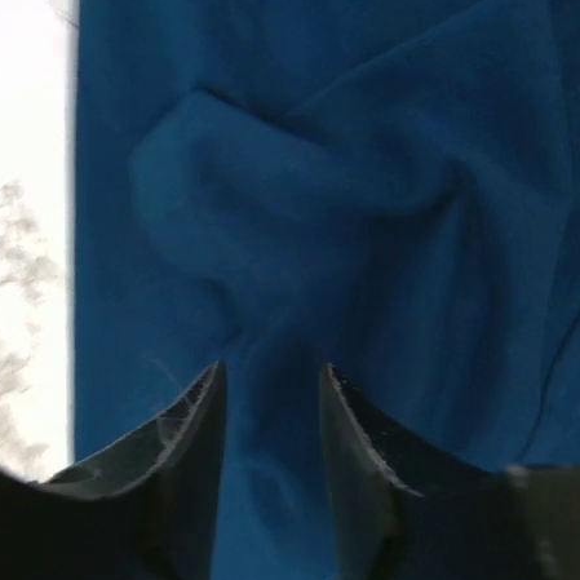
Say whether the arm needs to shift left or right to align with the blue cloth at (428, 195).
right

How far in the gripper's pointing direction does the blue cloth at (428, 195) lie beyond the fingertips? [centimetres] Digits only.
4.9

